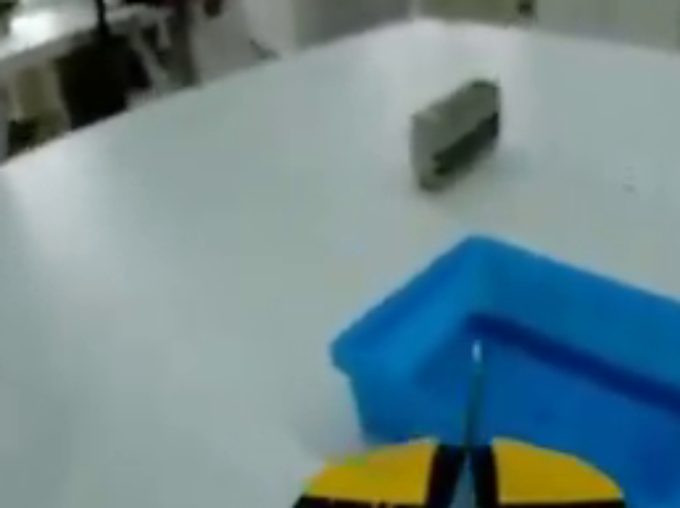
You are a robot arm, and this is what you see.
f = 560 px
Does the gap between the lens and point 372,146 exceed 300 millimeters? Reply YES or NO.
YES.
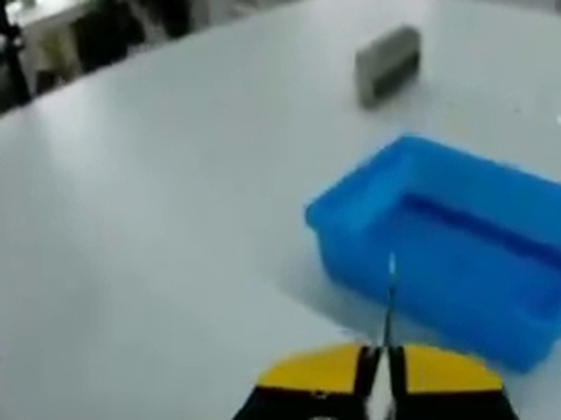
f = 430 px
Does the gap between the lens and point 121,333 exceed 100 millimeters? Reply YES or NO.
YES.
